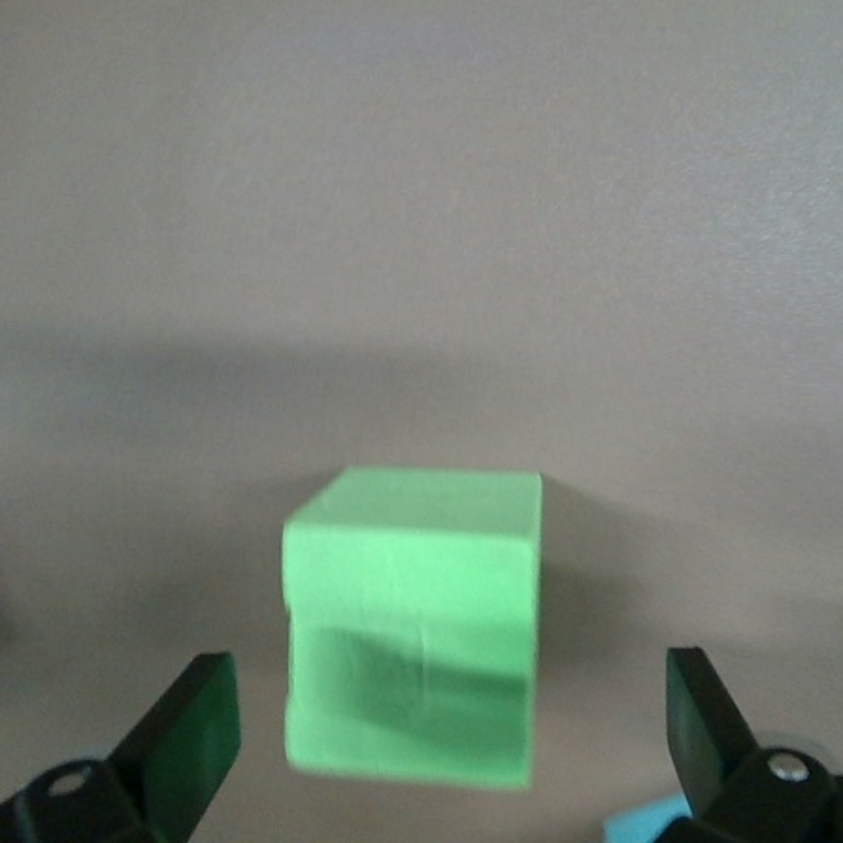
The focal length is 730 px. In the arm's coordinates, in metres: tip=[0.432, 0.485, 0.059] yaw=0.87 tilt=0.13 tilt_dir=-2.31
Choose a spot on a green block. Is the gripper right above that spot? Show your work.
Green block: pixel (412, 564)
Spot straight below the gripper: (455, 656)
Error right in the image: about -0.010 m
Error up in the image: about 0.021 m
Image right, in the arm's axes = (cos(yaw), sin(yaw)) = (cos(0.87), sin(0.87)) = (0.645, 0.764)
Image up, in the arm's axes = (-sin(yaw), cos(yaw)) = (-0.764, 0.645)
Move = error right * image right + error up * image up = -0.010 * (0.645, 0.764) + 0.021 * (-0.764, 0.645) = (-0.022, 0.006) m
Goal = tip + move = (0.432, 0.485) + (-0.022, 0.006) = (0.410, 0.491) m
Distance to move = sqrt((-0.022)^2 + 0.006^2) = 0.023 m
Lined up (within 0.02 m)? 0.023 >= 0.02, so no
